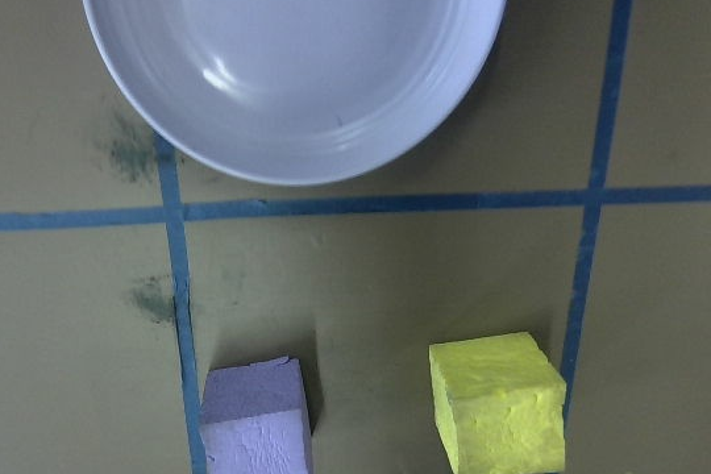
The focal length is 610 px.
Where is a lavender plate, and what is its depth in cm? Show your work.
Position in the image: (292, 67)
Edges: (112, 77), (475, 77)
Apparent size = 475 − 112 = 363 px
Actual size ≈ 17.5 cm
Distance from the camera = focal length × actual size / apparent size = 610 × 17.5 / 363 = 29.4 cm
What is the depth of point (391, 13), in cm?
30.6
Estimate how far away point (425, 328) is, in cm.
37.4
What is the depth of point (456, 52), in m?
0.301
